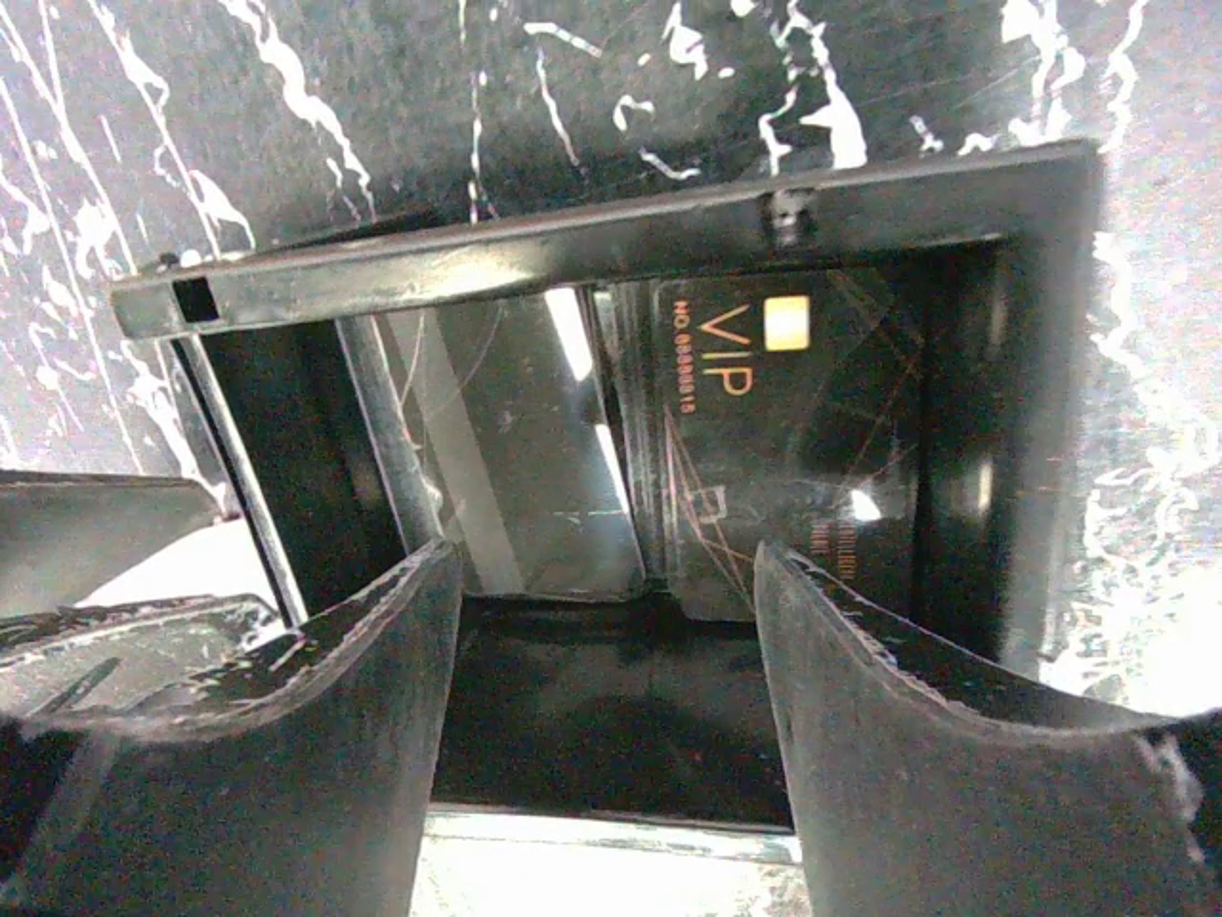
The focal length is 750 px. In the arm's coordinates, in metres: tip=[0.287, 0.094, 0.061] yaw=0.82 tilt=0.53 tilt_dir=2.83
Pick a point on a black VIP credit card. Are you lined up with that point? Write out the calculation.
Black VIP credit card: pixel (787, 383)
Where the gripper would land: (647, 491)
Offset right in the image ≈ 0.031 m
Offset up in the image ≈ 0.031 m
Image right, in the arm's axes = (cos(yaw), sin(yaw)) = (cos(0.82), sin(0.82)) = (0.682, 0.731)
Image up, in the arm's axes = (-sin(yaw), cos(yaw)) = (-0.731, 0.682)
Move = offset right × image right + offset up × image up = 0.031 × (0.682, 0.731) + 0.031 × (-0.731, 0.682) = (-0.002, 0.044) m
Target = tip + move = (0.287, 0.094) + (-0.002, 0.044) = (0.285, 0.138) m
Length of the move = √((-0.002)² + 0.044²) = 0.044 m
Lined up (within 0.02 m)? 0.044 ≥ 0.02, so no
